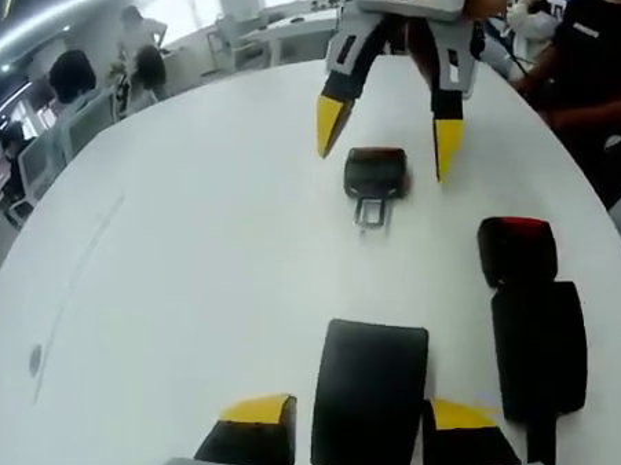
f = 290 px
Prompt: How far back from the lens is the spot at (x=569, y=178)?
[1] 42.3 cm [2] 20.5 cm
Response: [2] 20.5 cm

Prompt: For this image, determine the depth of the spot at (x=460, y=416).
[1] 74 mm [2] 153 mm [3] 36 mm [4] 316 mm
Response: [1] 74 mm

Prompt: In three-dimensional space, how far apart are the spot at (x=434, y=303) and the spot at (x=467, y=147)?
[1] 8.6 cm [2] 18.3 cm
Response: [2] 18.3 cm

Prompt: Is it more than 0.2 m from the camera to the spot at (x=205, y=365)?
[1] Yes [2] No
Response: [2] No

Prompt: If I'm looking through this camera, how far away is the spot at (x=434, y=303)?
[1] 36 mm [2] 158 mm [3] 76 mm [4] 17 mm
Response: [2] 158 mm

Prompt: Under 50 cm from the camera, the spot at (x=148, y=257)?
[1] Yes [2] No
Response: [1] Yes

